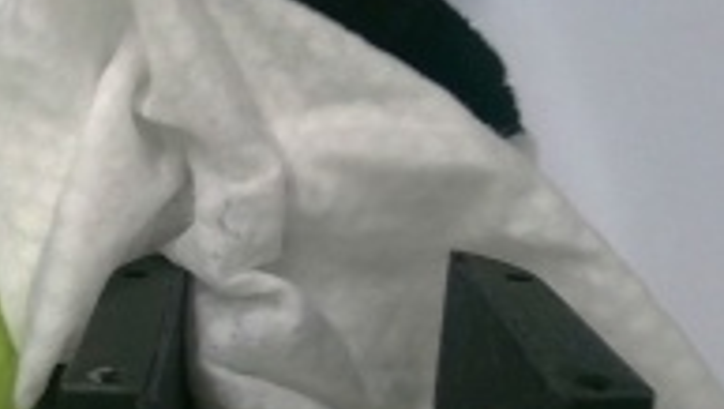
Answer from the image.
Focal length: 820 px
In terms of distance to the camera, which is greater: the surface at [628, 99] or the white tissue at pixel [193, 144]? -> the surface at [628, 99]
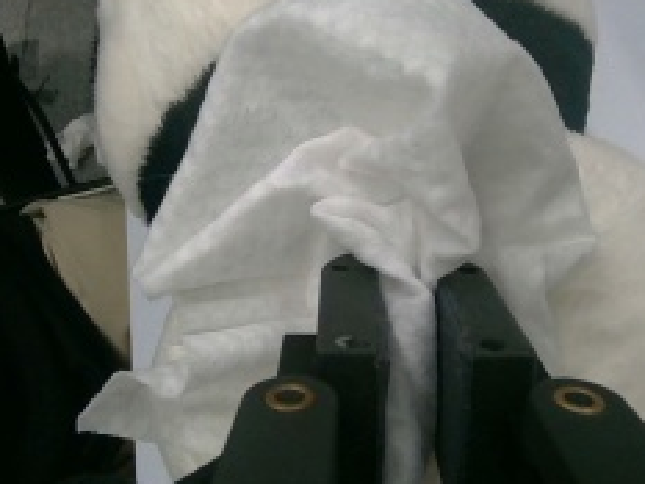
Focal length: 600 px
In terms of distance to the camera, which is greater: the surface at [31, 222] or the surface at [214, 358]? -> the surface at [31, 222]
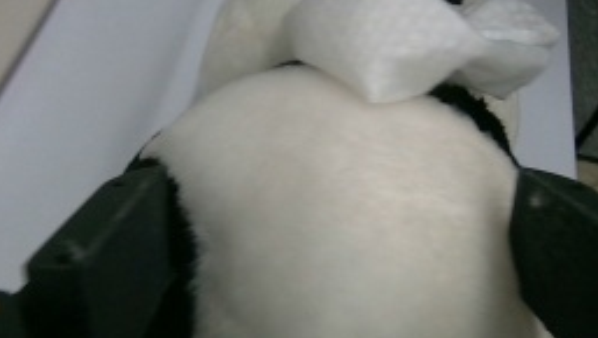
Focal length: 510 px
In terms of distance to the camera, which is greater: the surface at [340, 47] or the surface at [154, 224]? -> the surface at [340, 47]
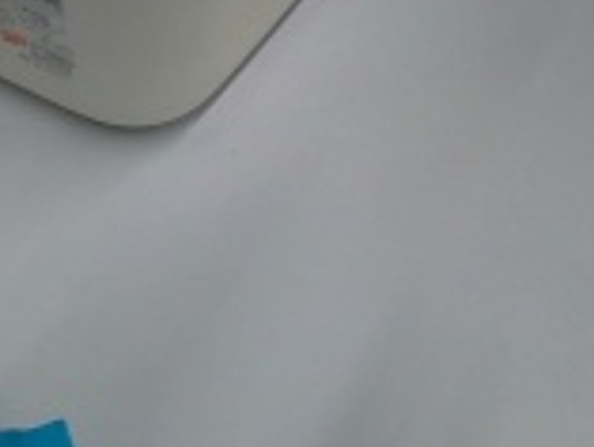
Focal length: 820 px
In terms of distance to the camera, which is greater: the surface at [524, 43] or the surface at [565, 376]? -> the surface at [524, 43]
